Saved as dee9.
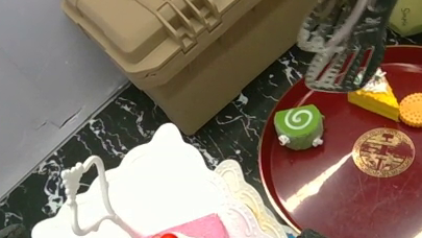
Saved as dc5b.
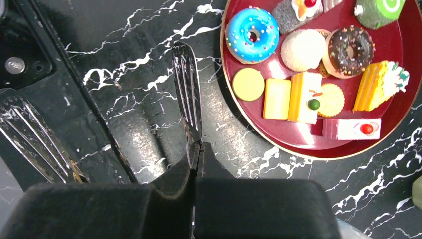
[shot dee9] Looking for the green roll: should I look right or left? right
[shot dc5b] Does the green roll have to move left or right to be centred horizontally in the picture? left
